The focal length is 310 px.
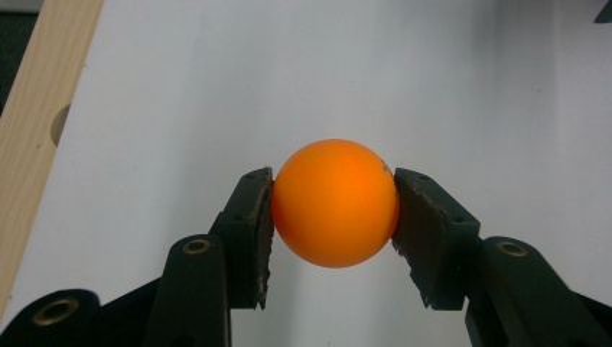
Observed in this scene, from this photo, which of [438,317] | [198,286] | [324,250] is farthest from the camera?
[438,317]

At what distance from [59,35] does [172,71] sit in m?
0.15

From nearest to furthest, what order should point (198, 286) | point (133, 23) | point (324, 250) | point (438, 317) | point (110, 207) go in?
point (198, 286)
point (324, 250)
point (438, 317)
point (110, 207)
point (133, 23)

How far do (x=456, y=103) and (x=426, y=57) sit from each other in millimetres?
45

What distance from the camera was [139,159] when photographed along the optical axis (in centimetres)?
26.5

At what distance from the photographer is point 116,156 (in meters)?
0.27

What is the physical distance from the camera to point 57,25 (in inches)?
13.02

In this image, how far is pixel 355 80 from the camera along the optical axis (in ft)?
0.83

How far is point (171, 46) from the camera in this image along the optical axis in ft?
0.95

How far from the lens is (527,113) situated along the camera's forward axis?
0.23 metres

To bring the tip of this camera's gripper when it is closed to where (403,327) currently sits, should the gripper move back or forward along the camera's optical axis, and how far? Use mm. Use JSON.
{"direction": "forward", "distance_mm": 90}

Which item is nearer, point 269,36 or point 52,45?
point 269,36

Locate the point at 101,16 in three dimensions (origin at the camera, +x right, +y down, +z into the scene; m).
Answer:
(-0.207, -0.159, 0.314)

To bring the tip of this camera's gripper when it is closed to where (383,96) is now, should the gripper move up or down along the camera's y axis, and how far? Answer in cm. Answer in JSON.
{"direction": "up", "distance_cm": 6.8}

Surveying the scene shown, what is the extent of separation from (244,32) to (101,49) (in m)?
0.14

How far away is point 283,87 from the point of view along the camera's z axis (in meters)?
0.26

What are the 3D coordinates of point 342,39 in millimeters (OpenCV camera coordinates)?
(31, -113, 264)

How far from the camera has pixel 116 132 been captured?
10.86 inches

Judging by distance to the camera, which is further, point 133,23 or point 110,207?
point 133,23

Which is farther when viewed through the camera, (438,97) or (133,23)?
(133,23)

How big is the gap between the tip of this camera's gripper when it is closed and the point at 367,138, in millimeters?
136

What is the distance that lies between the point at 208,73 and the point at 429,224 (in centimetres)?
25.5

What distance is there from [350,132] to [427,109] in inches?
2.42

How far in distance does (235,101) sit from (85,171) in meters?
0.14

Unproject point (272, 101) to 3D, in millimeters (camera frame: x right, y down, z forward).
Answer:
(-28, -59, 260)

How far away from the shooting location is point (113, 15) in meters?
0.31

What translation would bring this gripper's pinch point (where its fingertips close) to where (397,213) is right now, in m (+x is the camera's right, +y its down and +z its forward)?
(0.016, 0.004, -0.027)
